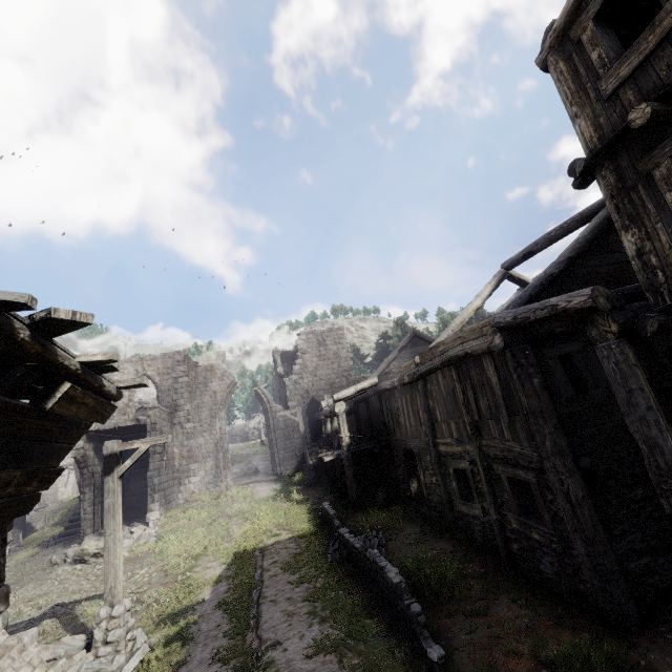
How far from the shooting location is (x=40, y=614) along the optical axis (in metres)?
10.6

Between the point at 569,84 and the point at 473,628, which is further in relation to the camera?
the point at 473,628

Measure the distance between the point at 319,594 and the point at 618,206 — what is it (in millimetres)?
10216

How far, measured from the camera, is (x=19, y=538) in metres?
25.2

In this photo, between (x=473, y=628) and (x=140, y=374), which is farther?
(x=140, y=374)

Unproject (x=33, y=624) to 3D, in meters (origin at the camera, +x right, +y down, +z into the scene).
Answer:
(-9.08, 8.64, 10.07)

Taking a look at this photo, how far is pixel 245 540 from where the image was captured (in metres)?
13.4

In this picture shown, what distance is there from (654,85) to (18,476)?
38.0 feet

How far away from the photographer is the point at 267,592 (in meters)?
9.03

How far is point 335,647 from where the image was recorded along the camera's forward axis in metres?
6.35

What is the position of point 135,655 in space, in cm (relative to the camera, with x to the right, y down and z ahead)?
(-428, 684, 719)

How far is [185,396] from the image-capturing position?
81.2 ft

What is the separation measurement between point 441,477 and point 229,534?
9.51 metres

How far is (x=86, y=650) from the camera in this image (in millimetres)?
7492

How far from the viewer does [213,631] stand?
7.71m

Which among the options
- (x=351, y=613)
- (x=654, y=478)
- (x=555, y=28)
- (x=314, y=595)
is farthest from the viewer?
(x=314, y=595)

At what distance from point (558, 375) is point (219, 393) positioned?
72.8ft

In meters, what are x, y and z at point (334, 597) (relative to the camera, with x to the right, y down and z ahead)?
(-0.04, 5.96, 7.64)

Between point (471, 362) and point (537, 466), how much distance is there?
2834mm

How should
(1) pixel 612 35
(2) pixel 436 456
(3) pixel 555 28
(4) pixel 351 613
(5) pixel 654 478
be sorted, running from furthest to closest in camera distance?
(2) pixel 436 456, (4) pixel 351 613, (3) pixel 555 28, (1) pixel 612 35, (5) pixel 654 478

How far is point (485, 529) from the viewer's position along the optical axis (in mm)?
9008

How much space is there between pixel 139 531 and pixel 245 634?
1156 centimetres

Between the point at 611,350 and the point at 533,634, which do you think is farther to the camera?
the point at 533,634
